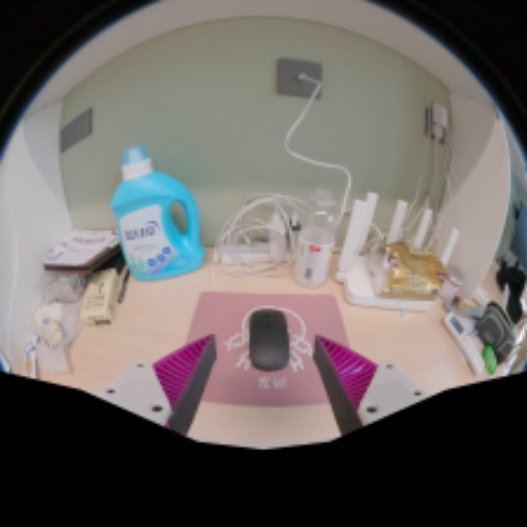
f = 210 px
**Question:** Suppose the camera sits at the origin with axes x forward, y left, z up. Where, in cm, is the blue detergent bottle?
**Answer:** (35.3, 21.5, 3.3)

**Question:** Write the position of the dark grey computer mouse relative to the camera as x, y, z, in cm, using the axes x forward, y left, z up.
**Answer:** (29.5, -0.5, -9.6)

